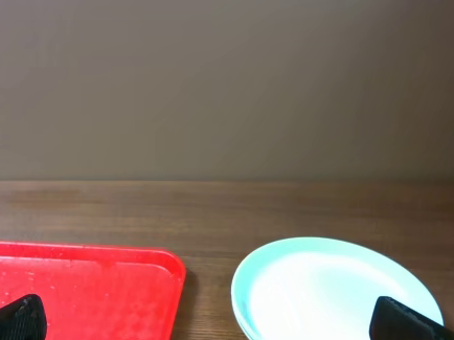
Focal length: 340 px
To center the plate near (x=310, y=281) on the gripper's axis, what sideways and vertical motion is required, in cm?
right by 10.8 centimeters, then down by 17.3 centimeters
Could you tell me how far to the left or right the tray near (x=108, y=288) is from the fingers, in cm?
left by 11.2 centimeters
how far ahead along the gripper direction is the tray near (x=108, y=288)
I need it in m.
0.220 meters
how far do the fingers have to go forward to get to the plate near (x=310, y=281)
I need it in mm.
218 millimeters
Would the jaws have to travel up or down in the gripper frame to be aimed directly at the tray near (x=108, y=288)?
down
